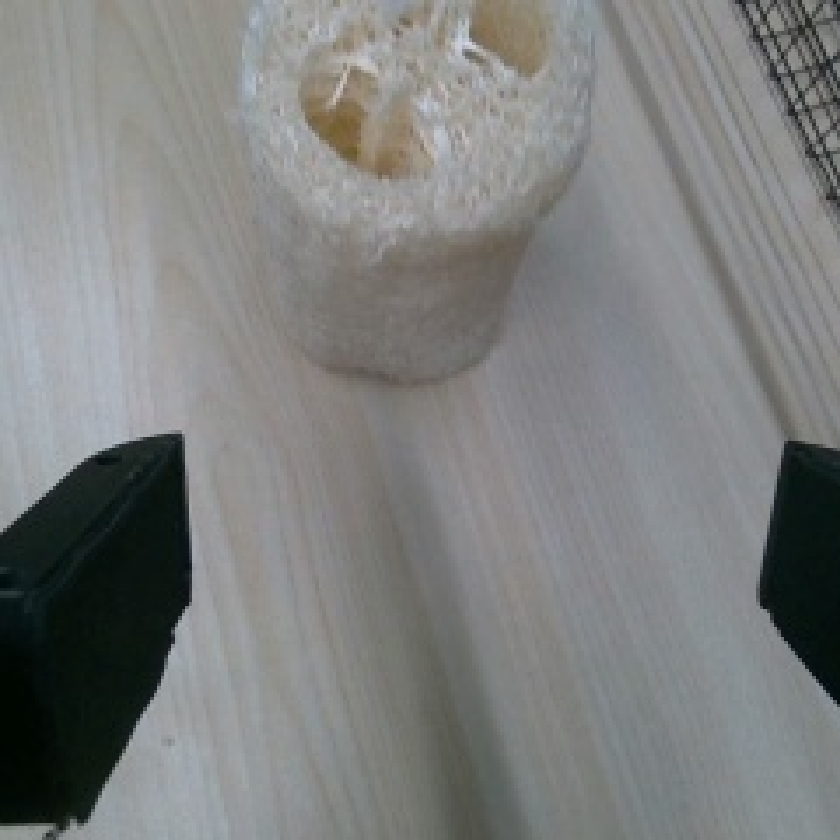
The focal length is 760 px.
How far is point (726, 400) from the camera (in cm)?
19.2
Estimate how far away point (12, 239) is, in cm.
19.6
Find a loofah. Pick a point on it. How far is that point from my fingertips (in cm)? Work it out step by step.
Where the fingertips would meet: at (461, 464), depth: about 11.2 cm
Loofah: at (414, 96), depth: about 12.3 cm
Forward = object depth - fingertip depth = 12.3 - 11.2 = 1.1 cm
Right of the fingertips: about -0.7 cm
Down from the fingertips: about -5.9 cm
Distance = sqrt(forward^2 + right^2 + down^2) = sqrt(1.1^2 + (-0.7)^2 + (-5.9)^2) = 6.0 cm
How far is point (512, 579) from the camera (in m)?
0.18
